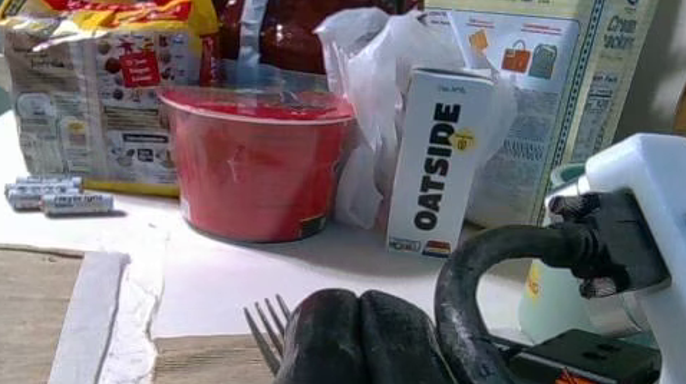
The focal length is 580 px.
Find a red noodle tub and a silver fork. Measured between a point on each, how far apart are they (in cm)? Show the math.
Red noodle tub: at (256, 152), depth ~ 35.3 cm
Silver fork: at (269, 340), depth ~ 28.0 cm
Difference in the image plane ~ 10.7 cm
Depth difference = 35.3 - 28.0 = 7.3 cm
Straight-line distance = sqrt(difference in the image plane**2 + depth difference**2) = sqrt(10.7**2 + 7.3**2) = 13.0 cm
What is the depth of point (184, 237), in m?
0.388
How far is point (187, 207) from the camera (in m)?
0.399
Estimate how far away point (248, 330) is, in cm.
28.8
